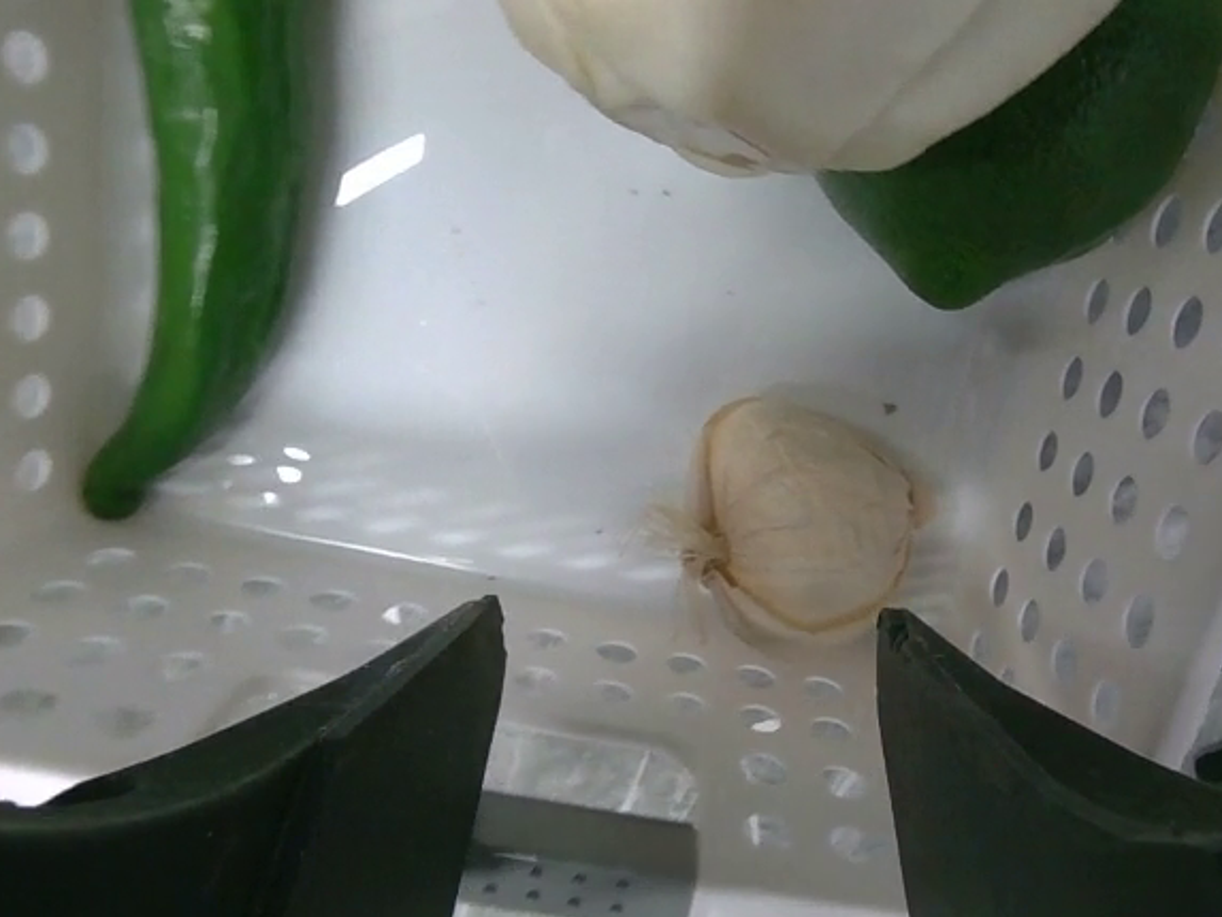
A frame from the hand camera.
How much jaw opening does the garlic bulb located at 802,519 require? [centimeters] approximately 5.3 cm
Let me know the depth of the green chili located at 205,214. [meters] approximately 0.161 m
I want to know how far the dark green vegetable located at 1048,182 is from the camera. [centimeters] approximately 13.6 cm
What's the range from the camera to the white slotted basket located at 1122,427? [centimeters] approximately 16.0 cm
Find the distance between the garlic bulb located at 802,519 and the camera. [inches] approximately 7.8 in
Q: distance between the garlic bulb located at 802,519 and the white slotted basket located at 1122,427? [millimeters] approximately 67 mm
